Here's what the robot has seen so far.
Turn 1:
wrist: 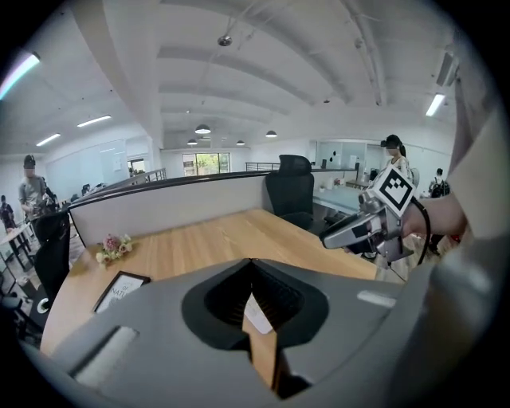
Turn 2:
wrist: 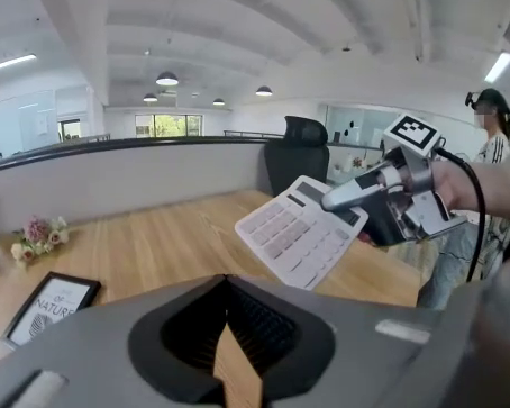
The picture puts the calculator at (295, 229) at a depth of 21 cm.
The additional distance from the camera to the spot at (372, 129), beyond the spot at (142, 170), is 406 cm.
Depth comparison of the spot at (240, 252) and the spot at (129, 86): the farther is the spot at (129, 86).
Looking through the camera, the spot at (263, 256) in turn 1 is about 45 cm away.
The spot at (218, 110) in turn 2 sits 595 cm from the camera.
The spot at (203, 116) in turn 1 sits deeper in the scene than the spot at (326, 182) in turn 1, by 280 cm.
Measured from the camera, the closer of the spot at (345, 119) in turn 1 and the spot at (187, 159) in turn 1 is the spot at (345, 119) in turn 1.
